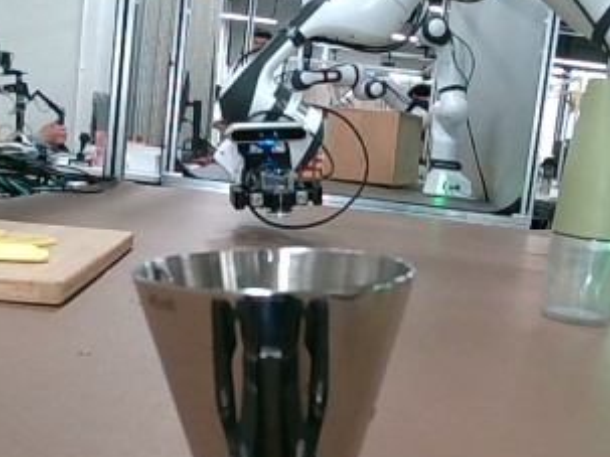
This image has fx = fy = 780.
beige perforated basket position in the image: Not in view
the surface at <526, 317> distance from viewpoint (inches): 29
the surface at <101, 250> camera range (inches): 29
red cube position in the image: Can't see any red cube
